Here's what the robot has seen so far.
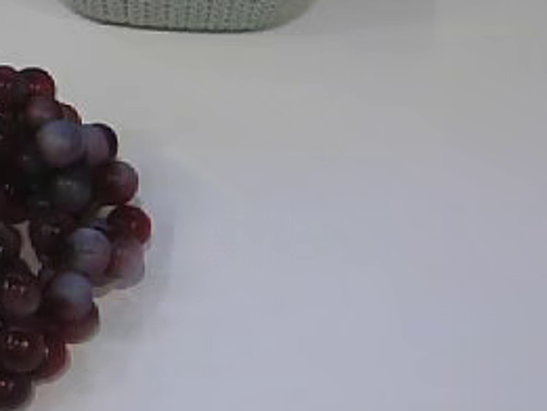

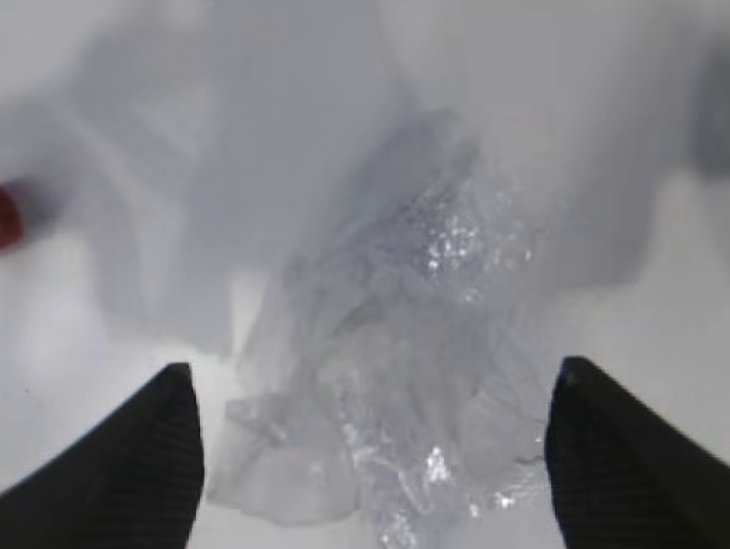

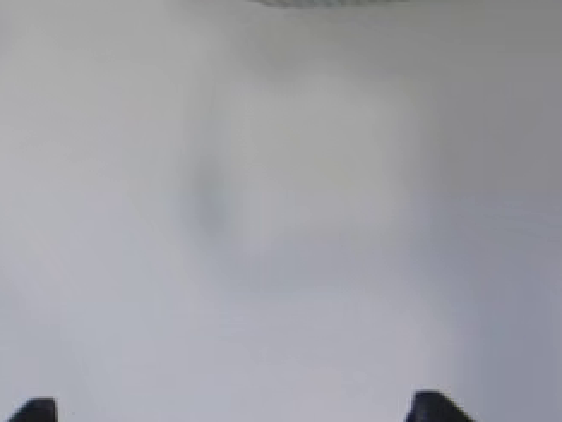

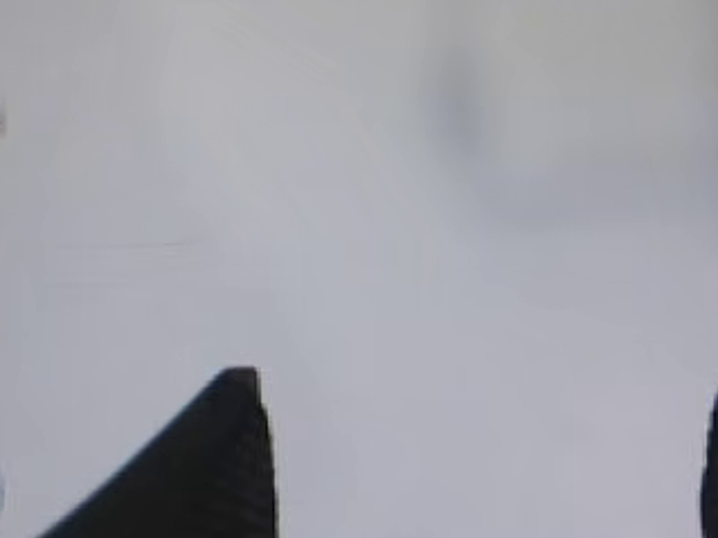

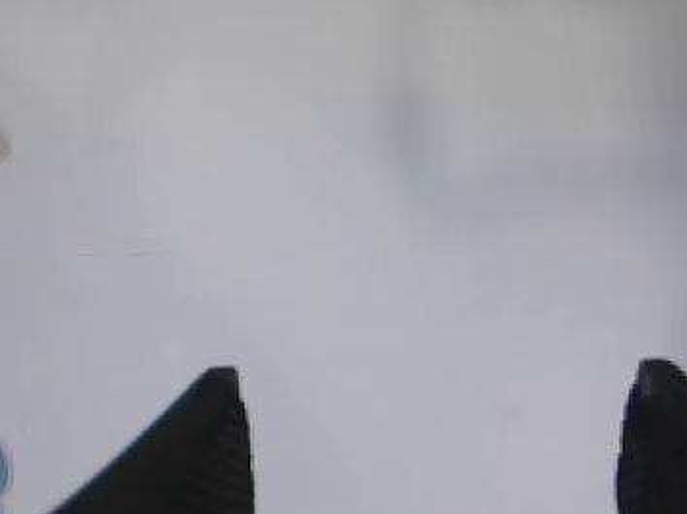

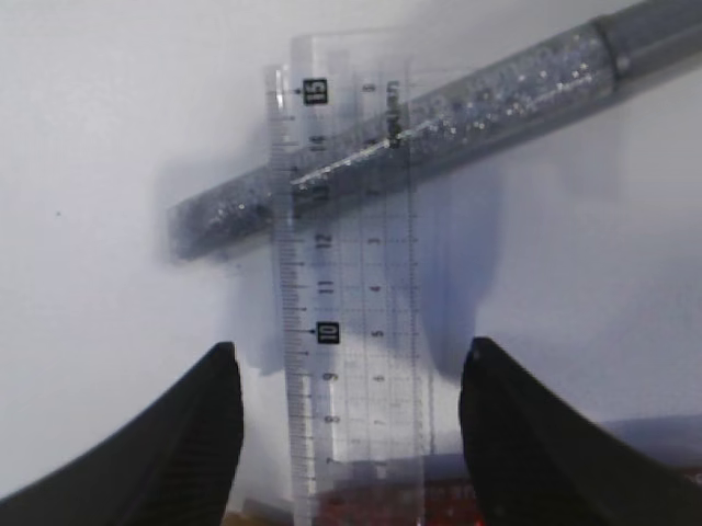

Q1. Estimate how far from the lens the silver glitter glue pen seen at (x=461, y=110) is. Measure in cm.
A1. The depth is 10.4cm.

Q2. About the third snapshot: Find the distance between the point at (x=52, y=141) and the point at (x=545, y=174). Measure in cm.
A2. It's about 20.5cm.

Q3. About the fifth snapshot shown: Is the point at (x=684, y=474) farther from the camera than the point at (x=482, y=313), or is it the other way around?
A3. The point at (x=482, y=313) is the farther one.

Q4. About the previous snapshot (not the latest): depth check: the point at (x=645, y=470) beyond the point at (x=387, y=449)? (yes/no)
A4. no

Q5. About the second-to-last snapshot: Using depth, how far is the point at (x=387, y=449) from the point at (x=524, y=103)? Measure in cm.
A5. roughly 13.8cm

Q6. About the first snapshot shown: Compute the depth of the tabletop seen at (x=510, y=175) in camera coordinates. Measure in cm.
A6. Close to 47.3cm.

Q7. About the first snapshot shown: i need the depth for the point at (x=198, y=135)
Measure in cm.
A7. The point at (x=198, y=135) sits about 46.7cm away.

